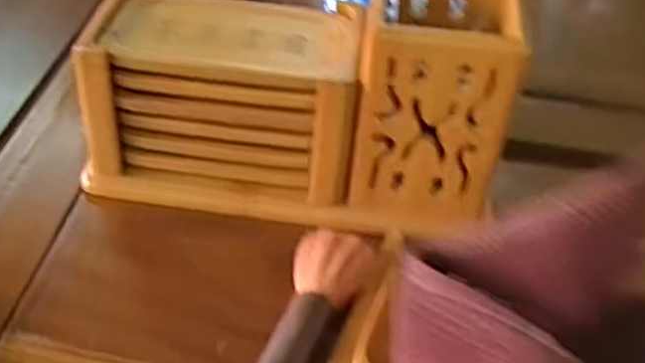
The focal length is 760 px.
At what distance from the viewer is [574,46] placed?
661 millimetres

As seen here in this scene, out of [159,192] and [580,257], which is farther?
[159,192]

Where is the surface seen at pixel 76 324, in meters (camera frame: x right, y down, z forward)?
(-0.102, 0.059, 0.307)

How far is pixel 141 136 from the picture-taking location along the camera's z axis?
354mm

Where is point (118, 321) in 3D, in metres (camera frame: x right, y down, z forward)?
(-0.085, 0.058, 0.311)

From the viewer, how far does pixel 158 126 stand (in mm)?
348

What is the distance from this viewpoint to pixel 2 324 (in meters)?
0.30

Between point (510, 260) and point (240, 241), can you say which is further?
point (240, 241)

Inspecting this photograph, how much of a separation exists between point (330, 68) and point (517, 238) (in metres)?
0.15

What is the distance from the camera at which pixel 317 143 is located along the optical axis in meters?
0.34

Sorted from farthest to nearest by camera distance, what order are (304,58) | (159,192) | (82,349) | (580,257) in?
(159,192) > (304,58) > (82,349) > (580,257)

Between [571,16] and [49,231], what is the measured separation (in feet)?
1.59

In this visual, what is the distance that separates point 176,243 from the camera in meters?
0.34

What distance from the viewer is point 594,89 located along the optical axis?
665 millimetres

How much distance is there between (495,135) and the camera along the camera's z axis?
0.32m

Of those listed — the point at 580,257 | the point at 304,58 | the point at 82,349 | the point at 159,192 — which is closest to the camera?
the point at 580,257

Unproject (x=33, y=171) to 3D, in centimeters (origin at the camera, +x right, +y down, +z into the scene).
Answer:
(-14.7, -0.5, 37.7)

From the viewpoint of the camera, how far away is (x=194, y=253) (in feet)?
1.11

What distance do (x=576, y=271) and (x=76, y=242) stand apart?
23.6cm

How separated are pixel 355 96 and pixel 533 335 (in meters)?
0.16

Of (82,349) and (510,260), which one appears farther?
(82,349)

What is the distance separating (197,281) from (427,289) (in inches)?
6.37
